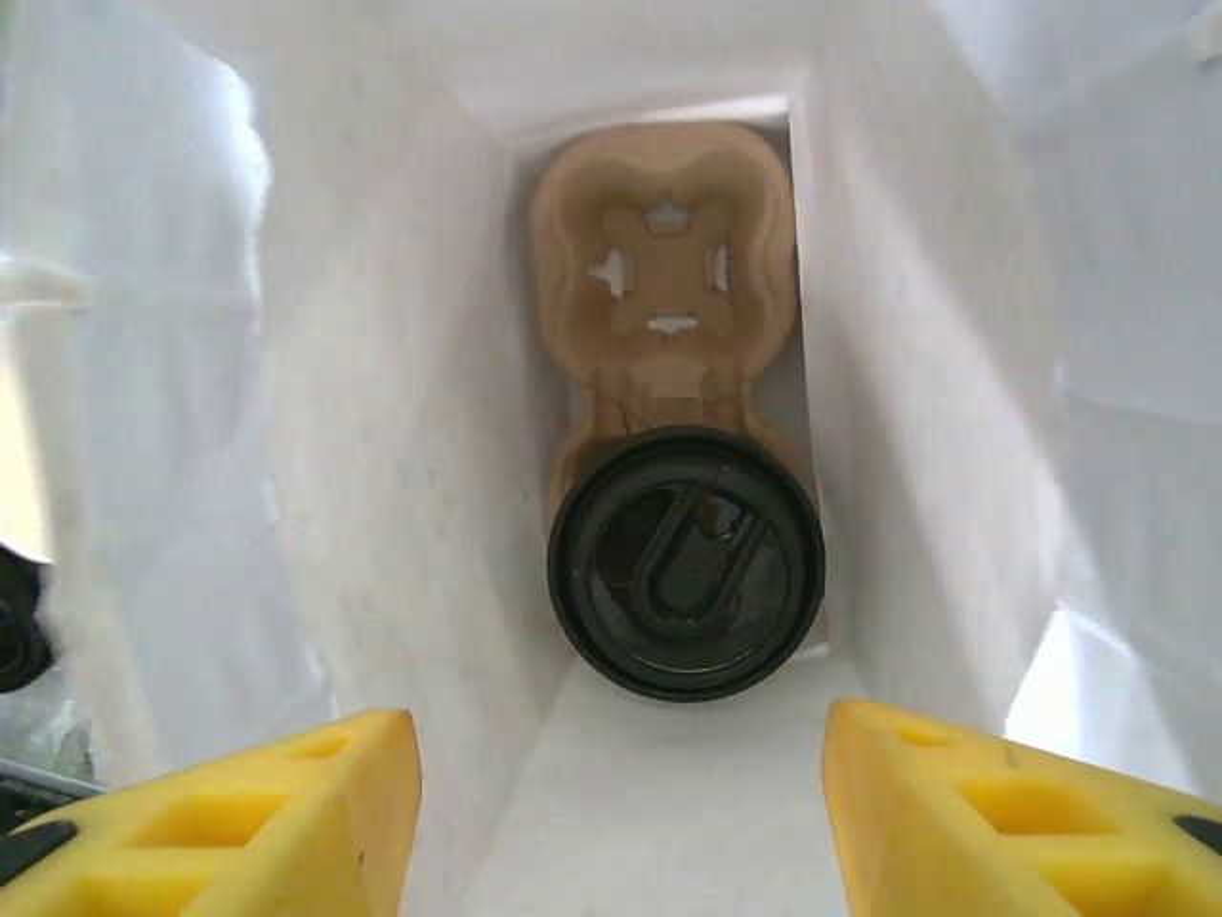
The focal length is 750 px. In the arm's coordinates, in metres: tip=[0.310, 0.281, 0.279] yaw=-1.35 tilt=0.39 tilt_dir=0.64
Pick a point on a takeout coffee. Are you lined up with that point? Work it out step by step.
Takeout coffee: at (690, 564)
Spot straight below the gripper: (690, 537)
Offset right in the image ~ 0.000 m
Offset up in the image ~ -0.008 m
Image right, in the arm's axes = (cos(yaw), sin(yaw)) = (cos(-1.35), sin(-1.35)) = (0.219, -0.976)
Image up, in the arm's axes = (-sin(yaw), cos(yaw)) = (0.976, 0.219)
Move = offset right * image right + offset up * image up = 0.000 * (0.219, -0.976) + (-0.008) * (0.976, 0.219) = (-0.008, -0.002) m
Goal = tip + move = (0.310, 0.281) + (-0.008, -0.002) = (0.302, 0.279) m
Distance to move = sqrt((-0.008)**2 + (-0.002)**2) = 0.008 m
Lined up (within 0.02 m)? 0.008 < 0.02, so yes
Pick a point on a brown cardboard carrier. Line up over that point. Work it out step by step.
Brown cardboard carrier: at (663, 251)
Spot straight below the gripper: (690, 537)
Offset right in the image ~ -0.018 m
Offset up in the image ~ 0.107 m
Image right, in the arm's axes = (cos(yaw), sin(yaw)) = (cos(-1.35), sin(-1.35)) = (0.219, -0.976)
Image up, in the arm's axes = (-sin(yaw), cos(yaw)) = (0.976, 0.219)
Move = offset right * image right + offset up * image up = -0.018 * (0.219, -0.976) + 0.107 * (0.976, 0.219) = (0.100, 0.041) m
Goal = tip + move = (0.310, 0.281) + (0.100, 0.041) = (0.410, 0.322) m
Distance to move = sqrt(0.100**2 + 0.041**2) = 0.108 m
Lined up to begin with (within 0.02 m)? 0.108 >= 0.02, so no
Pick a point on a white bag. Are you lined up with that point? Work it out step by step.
White bag: at (344, 384)
Spot straight below the gripper: (690, 537)
Offset right in the image ~ -0.075 m
Offset up in the image ~ 0.046 m
Image right, in the arm's axes = (cos(yaw), sin(yaw)) = (cos(-1.35), sin(-1.35)) = (0.219, -0.976)
Image up, in the arm's axes = (-sin(yaw), cos(yaw)) = (0.976, 0.219)
Move = offset right * image right + offset up * image up = -0.075 * (0.219, -0.976) + 0.046 * (0.976, 0.219) = (0.028, 0.083) m
Goal = tip + move = (0.310, 0.281) + (0.028, 0.083) = (0.338, 0.364) m
Distance to move = sqrt(0.028**2 + 0.083**2) = 0.088 m
Lined up (within 0.02 m)? 0.088 >= 0.02, so no
